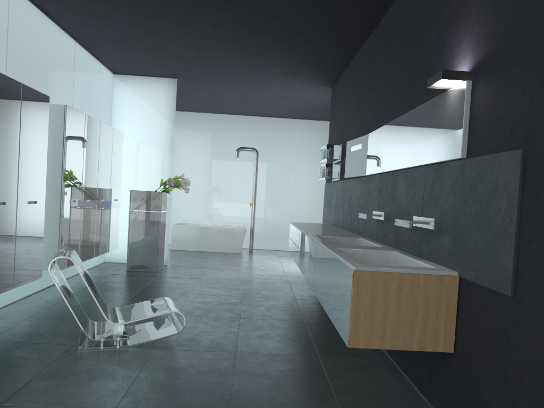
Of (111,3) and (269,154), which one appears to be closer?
(111,3)

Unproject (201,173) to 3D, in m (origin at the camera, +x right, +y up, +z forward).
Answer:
(-1.99, 1.14, 13.33)

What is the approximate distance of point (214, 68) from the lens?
8.54 m

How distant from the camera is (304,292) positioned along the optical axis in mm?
7682

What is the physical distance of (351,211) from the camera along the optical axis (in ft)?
22.4

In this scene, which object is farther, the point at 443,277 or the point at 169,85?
the point at 169,85

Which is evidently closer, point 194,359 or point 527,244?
point 527,244

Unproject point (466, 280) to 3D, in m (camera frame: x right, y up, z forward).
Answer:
(1.29, -0.44, 3.14)

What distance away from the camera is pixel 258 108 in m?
12.1

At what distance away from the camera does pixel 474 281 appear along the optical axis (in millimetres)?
2982

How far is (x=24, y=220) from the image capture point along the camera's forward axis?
5.26 m

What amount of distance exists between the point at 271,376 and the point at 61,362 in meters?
1.81

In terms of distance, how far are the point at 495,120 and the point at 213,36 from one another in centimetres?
496

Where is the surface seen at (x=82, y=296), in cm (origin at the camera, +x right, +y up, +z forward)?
(-261, -113, 647)

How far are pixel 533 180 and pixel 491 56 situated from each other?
98 centimetres

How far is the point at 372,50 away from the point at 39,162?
439 centimetres

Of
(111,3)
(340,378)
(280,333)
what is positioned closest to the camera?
(340,378)

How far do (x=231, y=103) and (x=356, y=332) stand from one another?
9.36 metres

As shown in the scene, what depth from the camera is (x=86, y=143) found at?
7040mm

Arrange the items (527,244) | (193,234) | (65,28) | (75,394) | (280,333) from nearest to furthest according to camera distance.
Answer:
1. (527,244)
2. (75,394)
3. (280,333)
4. (65,28)
5. (193,234)

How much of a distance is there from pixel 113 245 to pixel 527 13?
7.71m

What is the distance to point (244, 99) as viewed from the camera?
11.2 meters

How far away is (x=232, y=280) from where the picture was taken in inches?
330
